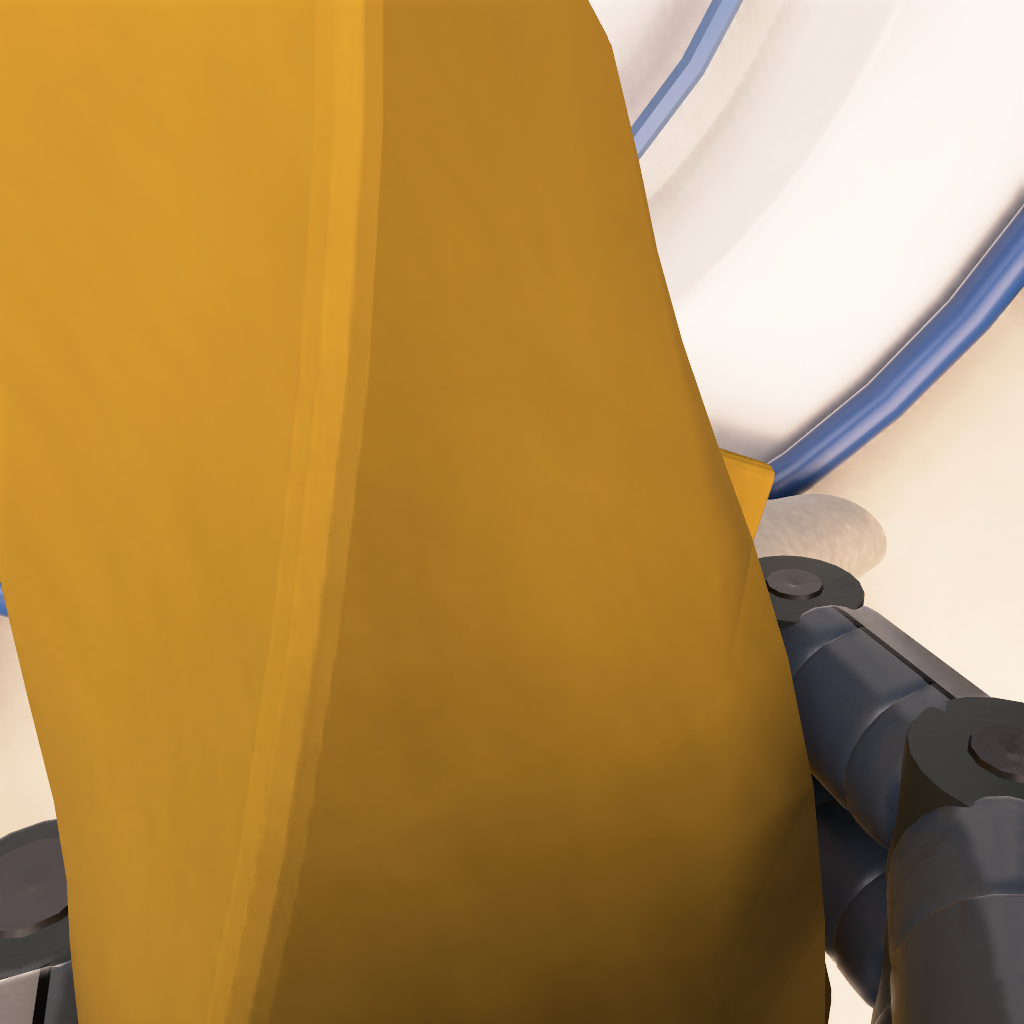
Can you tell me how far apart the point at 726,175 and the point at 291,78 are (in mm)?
212

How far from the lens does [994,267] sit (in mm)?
226

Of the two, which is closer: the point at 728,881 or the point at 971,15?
the point at 728,881

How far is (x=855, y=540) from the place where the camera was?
0.748 ft

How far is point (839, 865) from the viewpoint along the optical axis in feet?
0.294

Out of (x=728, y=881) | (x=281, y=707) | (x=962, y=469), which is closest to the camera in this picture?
(x=281, y=707)

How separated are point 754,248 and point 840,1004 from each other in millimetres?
305

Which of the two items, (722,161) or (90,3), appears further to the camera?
(722,161)

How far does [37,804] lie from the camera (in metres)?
0.327

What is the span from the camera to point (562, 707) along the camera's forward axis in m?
0.051

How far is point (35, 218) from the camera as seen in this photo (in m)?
0.048

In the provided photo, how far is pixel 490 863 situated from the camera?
0.160 feet

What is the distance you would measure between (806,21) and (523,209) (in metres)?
0.206

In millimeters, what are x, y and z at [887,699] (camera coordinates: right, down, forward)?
(31, 16, 79)

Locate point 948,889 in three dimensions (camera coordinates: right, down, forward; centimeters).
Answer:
(2.8, 2.5, 6.2)

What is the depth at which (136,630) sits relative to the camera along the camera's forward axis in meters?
0.046

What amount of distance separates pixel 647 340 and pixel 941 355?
0.197 metres

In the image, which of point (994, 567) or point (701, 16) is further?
point (994, 567)

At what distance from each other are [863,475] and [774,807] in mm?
226

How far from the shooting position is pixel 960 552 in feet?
0.948

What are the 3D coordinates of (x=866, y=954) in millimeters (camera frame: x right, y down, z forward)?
(31, 39, 84)

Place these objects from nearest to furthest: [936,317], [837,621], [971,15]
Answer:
1. [837,621]
2. [971,15]
3. [936,317]
